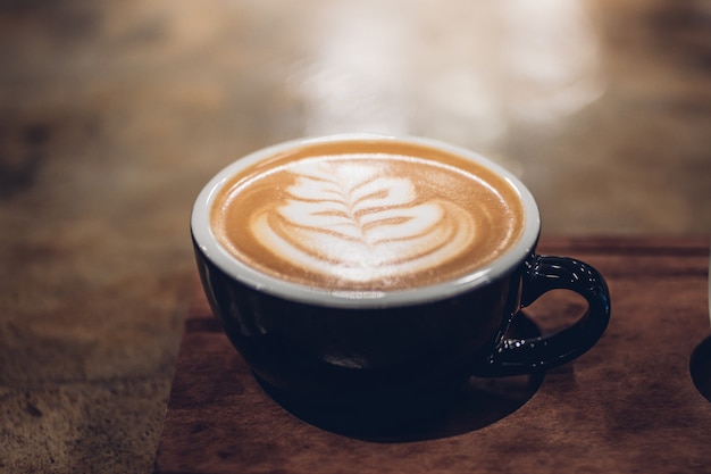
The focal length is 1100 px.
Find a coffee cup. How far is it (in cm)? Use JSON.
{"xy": [382, 271], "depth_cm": 31.0}
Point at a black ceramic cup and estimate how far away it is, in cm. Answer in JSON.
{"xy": [392, 321], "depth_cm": 29.1}
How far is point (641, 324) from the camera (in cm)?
36.6
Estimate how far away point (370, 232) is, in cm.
33.0
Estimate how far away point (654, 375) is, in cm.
34.1
